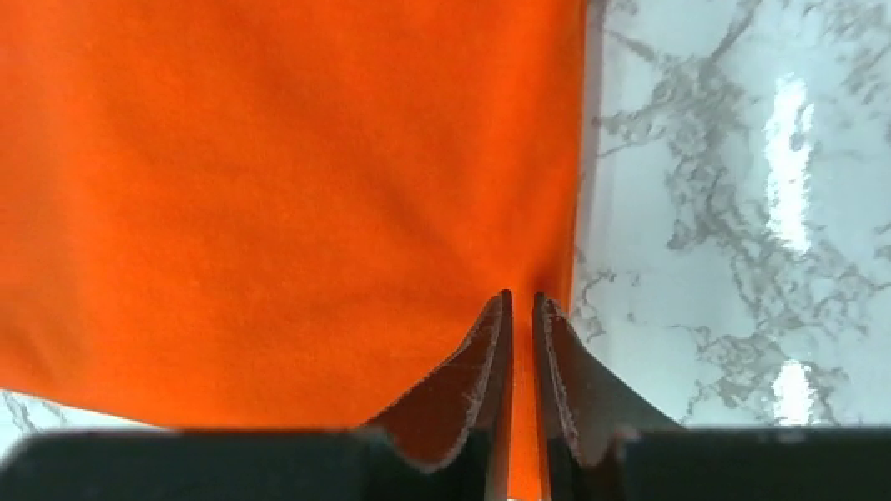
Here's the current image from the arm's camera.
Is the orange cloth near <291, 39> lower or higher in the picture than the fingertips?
higher
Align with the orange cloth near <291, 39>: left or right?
left
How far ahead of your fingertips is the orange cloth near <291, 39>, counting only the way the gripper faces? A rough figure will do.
0.05 m
